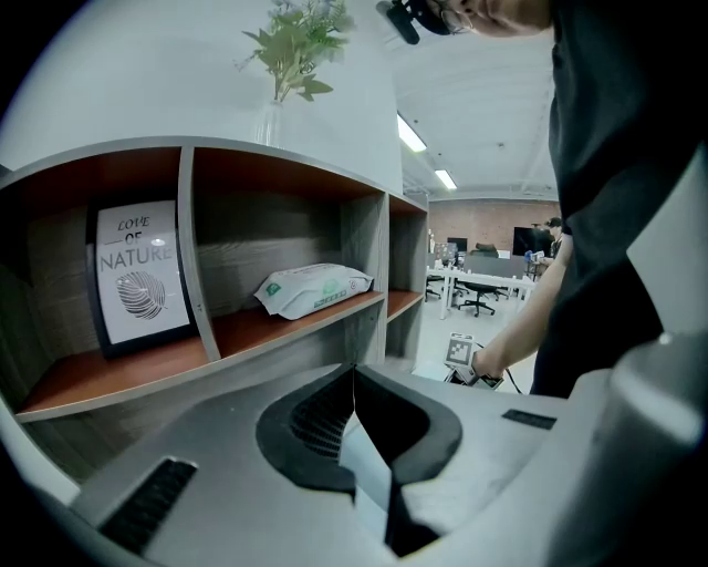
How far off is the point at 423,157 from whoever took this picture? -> 2610 mm
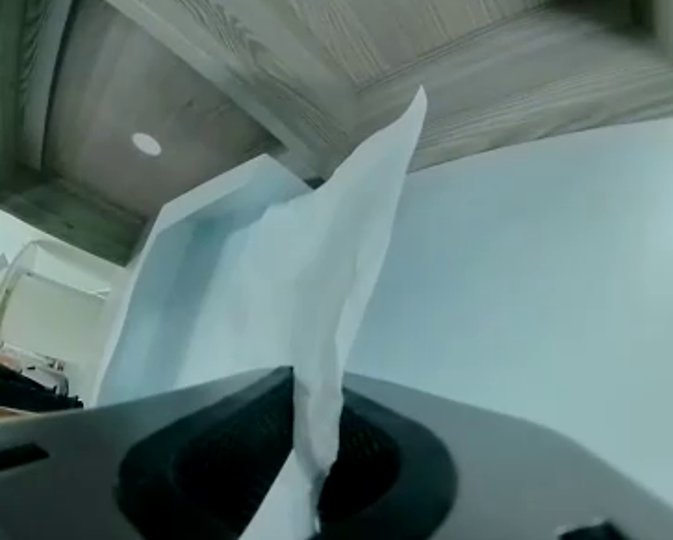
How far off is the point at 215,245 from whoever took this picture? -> 284 mm
